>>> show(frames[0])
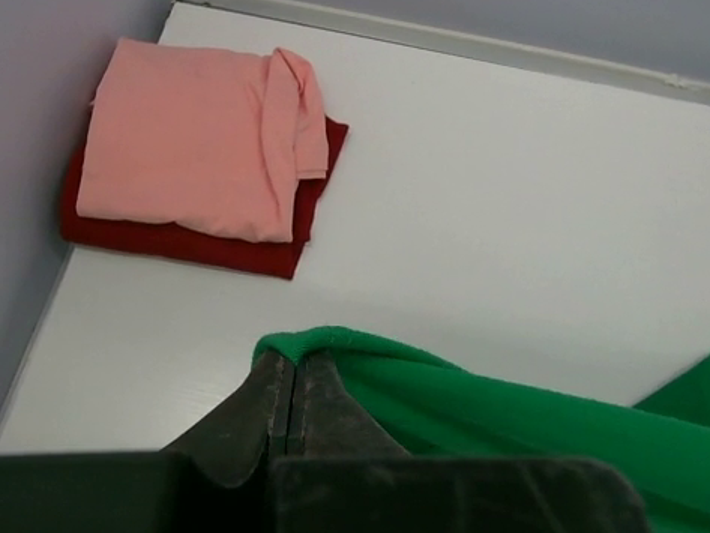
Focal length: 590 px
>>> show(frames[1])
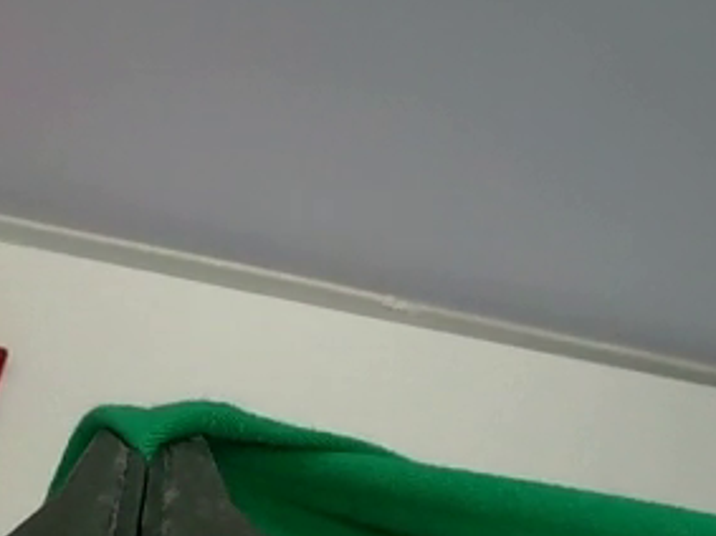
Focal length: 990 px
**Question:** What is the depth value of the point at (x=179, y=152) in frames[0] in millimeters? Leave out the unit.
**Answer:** 561

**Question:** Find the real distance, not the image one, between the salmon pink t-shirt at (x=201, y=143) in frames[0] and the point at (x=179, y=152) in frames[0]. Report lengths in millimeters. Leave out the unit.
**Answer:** 24

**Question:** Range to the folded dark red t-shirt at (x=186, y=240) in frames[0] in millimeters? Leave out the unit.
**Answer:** 557

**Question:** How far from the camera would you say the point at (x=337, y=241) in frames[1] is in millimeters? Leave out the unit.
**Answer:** 934

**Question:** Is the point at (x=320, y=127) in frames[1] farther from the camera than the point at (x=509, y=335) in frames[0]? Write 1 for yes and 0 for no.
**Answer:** 1

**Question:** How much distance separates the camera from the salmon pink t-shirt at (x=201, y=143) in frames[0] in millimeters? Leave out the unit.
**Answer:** 569

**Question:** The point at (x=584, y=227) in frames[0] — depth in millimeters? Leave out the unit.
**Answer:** 617

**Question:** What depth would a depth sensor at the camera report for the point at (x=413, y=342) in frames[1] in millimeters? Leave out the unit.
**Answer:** 951

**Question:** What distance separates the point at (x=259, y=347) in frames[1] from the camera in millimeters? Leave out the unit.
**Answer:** 868

